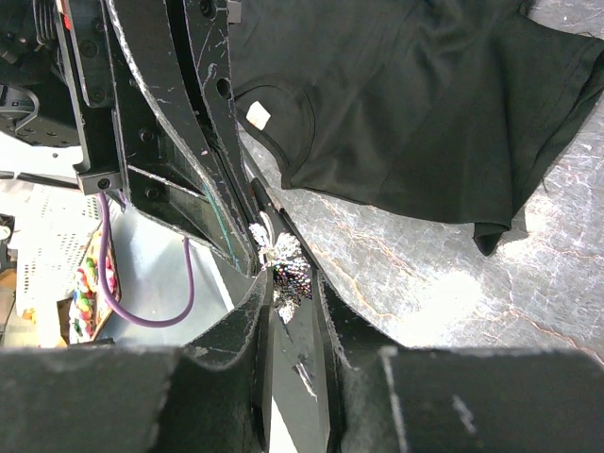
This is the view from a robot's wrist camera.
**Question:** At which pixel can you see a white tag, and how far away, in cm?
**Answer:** (257,114), 45 cm

